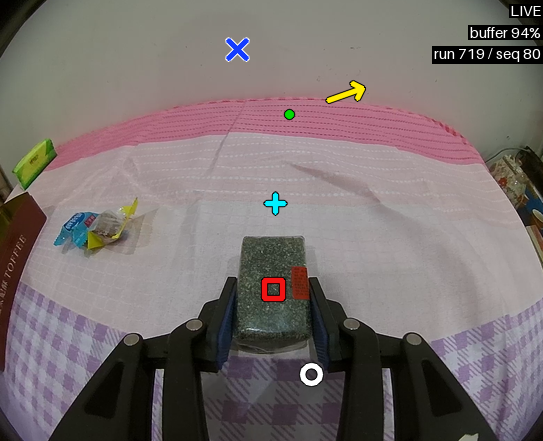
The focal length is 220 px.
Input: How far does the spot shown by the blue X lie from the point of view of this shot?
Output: around 11.0 inches
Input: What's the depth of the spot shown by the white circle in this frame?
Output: around 3.4 inches
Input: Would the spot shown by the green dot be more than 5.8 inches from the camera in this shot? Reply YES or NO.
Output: YES
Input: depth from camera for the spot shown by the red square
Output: around 3.8 inches
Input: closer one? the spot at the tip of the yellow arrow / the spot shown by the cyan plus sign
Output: the spot shown by the cyan plus sign
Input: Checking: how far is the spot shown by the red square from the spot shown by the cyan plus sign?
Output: around 3.4 inches
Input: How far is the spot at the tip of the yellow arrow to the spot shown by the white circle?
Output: around 16.6 inches
